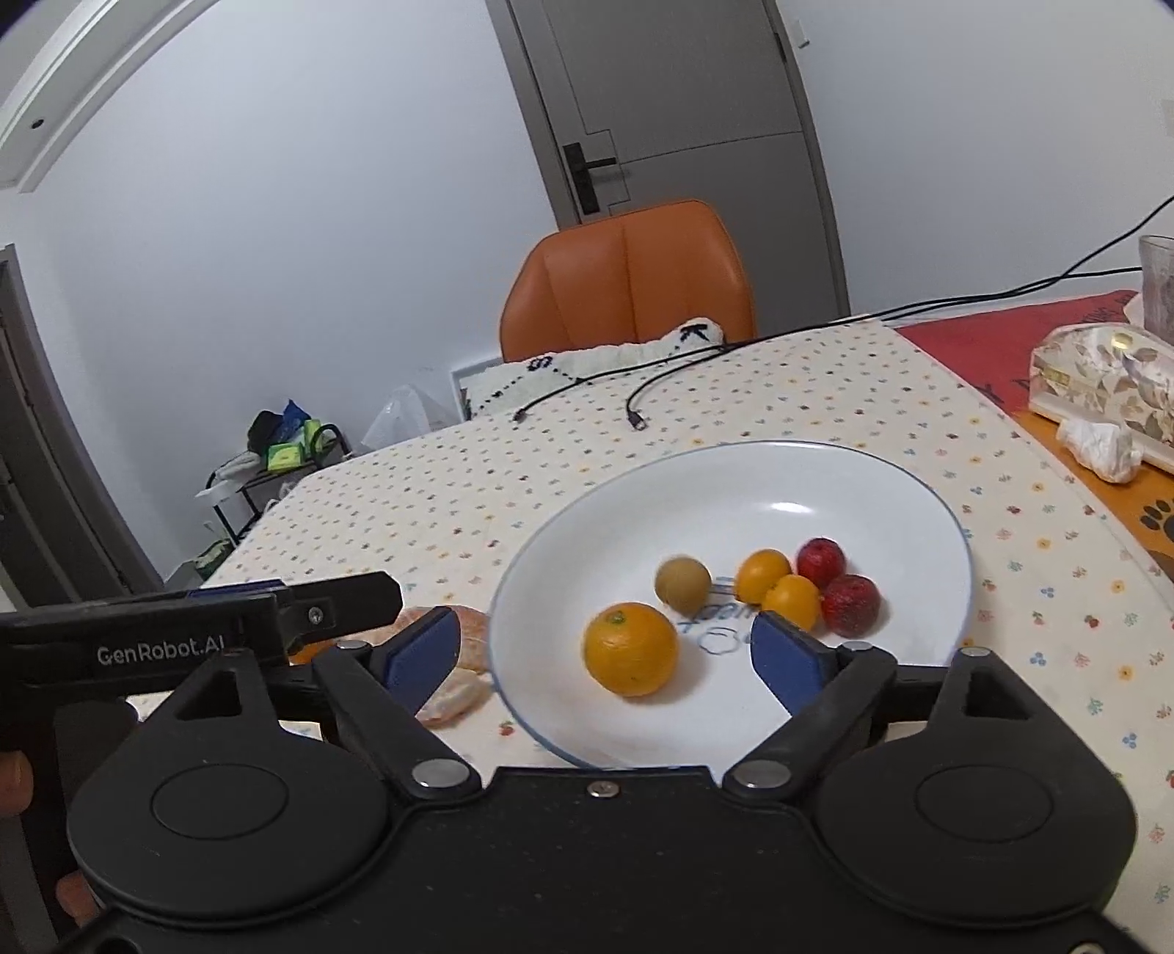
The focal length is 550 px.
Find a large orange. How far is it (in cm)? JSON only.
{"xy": [629, 650], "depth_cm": 20.2}
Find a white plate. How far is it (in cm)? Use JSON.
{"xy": [866, 478], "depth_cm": 25.0}
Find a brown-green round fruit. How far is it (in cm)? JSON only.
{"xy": [683, 584], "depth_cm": 23.9}
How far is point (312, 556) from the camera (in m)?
0.426
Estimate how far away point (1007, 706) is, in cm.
6.6
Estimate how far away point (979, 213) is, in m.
0.805
